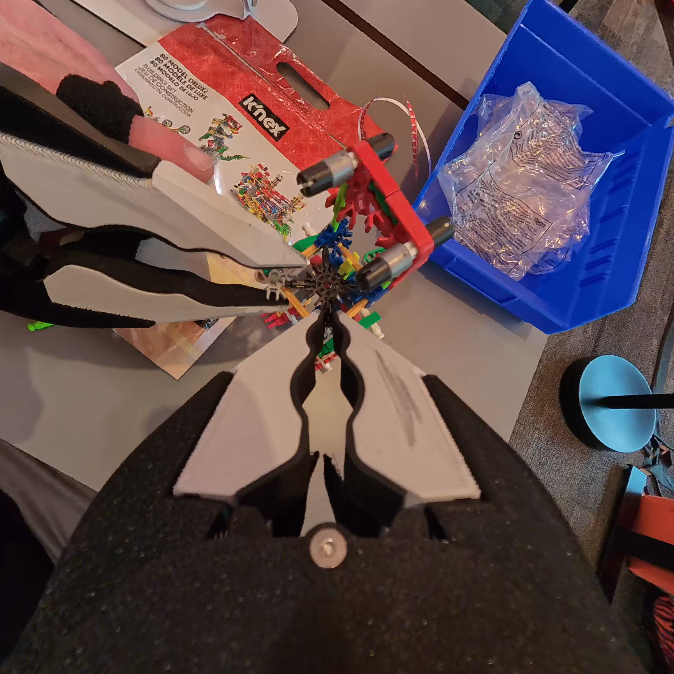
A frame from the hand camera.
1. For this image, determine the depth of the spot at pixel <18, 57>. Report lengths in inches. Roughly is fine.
In camera coordinates, the spot at pixel <18, 57> has a depth of 4 inches.
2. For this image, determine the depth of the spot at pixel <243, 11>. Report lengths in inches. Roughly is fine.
In camera coordinates, the spot at pixel <243, 11> has a depth of 15 inches.
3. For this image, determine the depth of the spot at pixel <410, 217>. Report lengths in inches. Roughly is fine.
In camera coordinates, the spot at pixel <410, 217> has a depth of 4 inches.
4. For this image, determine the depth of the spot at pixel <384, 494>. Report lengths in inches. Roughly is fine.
In camera coordinates, the spot at pixel <384, 494> has a depth of 3 inches.
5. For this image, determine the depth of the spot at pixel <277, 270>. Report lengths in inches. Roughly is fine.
In camera coordinates, the spot at pixel <277, 270> has a depth of 6 inches.
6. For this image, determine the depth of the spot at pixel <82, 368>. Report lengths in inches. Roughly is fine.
In camera coordinates, the spot at pixel <82, 368> has a depth of 10 inches.
